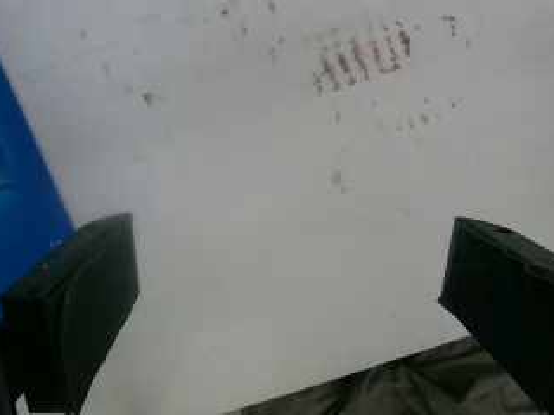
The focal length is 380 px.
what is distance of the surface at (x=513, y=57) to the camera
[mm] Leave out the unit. 275
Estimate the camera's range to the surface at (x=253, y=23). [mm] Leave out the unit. 250
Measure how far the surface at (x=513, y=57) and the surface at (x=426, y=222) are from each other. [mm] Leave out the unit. 130
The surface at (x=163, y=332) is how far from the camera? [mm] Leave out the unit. 291
